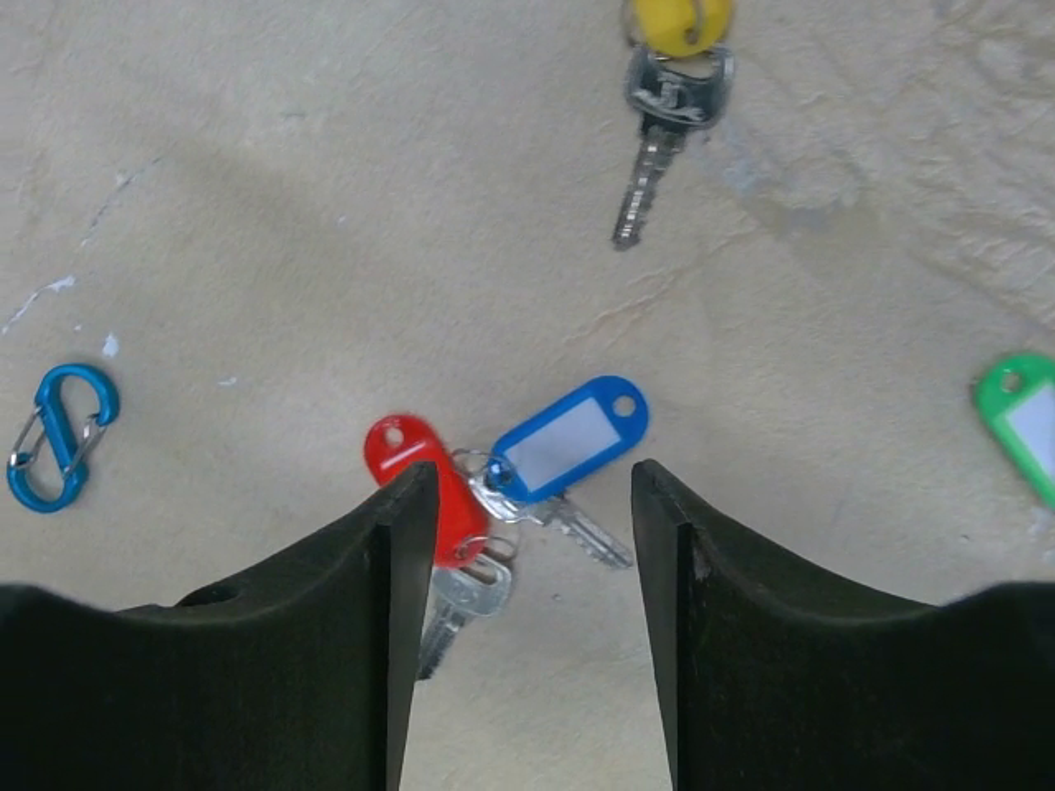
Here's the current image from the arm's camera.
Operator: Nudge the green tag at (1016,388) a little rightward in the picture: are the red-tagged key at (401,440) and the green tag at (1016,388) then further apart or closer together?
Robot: further apart
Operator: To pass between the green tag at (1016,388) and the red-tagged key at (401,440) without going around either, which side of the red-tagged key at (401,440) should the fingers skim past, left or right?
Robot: right
